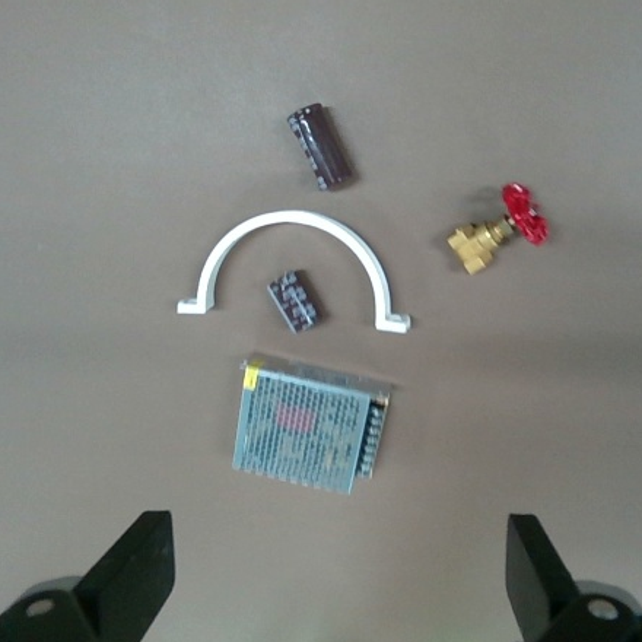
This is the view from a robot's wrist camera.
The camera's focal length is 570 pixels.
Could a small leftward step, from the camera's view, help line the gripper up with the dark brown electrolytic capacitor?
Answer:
yes
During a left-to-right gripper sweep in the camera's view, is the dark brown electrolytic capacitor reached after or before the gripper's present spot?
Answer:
before
